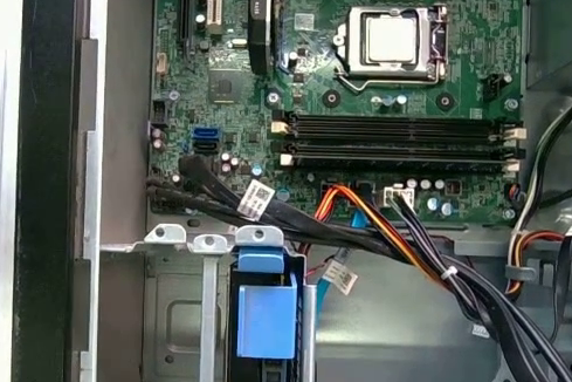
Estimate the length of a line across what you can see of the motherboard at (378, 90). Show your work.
Real size ≈ 24.4 cm
Opposite edges: (153, 90), (521, 90)
Apparent size = 521 − 153 = 368 px
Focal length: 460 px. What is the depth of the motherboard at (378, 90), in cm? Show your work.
Depth = focal length × real size ÷ apparent size = 460 × 24.4 ÷ 368 = 30.5 cm
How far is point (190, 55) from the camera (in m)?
0.309
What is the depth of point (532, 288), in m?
0.277
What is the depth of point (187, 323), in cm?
32.2
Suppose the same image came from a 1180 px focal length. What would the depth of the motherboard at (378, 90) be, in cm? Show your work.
Depth = focal length × real size ÷ apparent size = 1180 × 24.4 ÷ 368 = 78.2 cm
